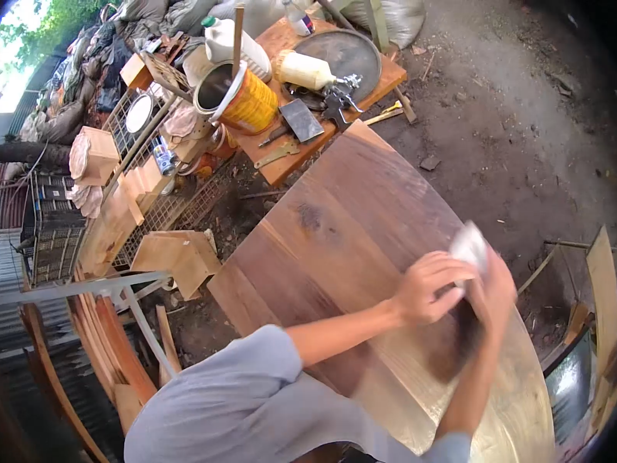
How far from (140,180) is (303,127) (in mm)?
859

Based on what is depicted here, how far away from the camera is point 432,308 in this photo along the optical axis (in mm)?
296

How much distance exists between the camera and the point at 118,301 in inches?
56.14

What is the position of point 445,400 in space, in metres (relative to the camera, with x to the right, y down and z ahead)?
(0.316, 0.365, 0.360)

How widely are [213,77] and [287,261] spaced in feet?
2.35

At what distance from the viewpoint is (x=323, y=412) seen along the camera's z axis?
10.50 inches

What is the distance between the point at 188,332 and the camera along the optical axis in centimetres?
178.0

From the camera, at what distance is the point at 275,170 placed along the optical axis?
0.65 metres

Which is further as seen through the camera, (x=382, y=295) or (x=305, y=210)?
(x=305, y=210)

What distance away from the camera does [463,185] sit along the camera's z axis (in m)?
1.11

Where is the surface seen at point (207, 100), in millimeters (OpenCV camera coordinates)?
(-360, -488, 719)

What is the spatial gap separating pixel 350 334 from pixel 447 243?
0.784ft

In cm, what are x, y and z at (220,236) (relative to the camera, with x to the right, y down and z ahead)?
(-65.3, 3.6, 167.4)

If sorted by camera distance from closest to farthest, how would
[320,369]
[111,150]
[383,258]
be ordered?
[383,258]
[320,369]
[111,150]

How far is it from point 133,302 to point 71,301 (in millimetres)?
1173

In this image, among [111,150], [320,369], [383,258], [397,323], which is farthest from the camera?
[111,150]

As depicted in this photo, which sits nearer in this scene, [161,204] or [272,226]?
[272,226]

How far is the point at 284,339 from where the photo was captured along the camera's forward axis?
1.026 feet

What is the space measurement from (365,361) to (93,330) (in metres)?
2.46

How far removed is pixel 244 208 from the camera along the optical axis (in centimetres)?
159.5

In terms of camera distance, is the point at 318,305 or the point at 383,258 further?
the point at 318,305

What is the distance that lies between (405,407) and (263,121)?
82.0 centimetres

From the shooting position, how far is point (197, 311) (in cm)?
173.8
